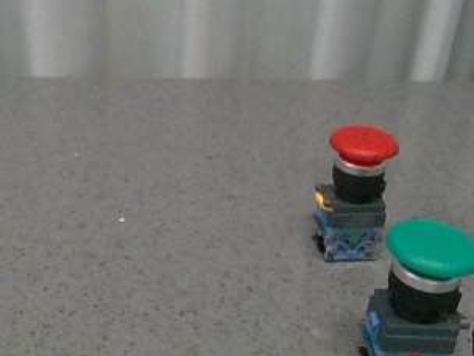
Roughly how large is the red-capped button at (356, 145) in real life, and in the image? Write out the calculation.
True span ≈ 3.7 cm
Endpoints: (331, 145), (398, 145)
Apparent span = 398 − 331 = 67 px
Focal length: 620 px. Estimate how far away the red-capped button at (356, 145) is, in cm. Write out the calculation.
Distance from the camera = focal length × true span ÷ apparent span = 620 × 3.7 ÷ 67 = 34.2 cm
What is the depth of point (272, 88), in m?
0.648
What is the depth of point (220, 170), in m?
0.478
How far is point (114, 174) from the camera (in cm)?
47.0
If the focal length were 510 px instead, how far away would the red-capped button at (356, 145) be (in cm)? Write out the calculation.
Distance from the camera = focal length × true span ÷ apparent span = 510 × 3.7 ÷ 67 = 28.2 cm
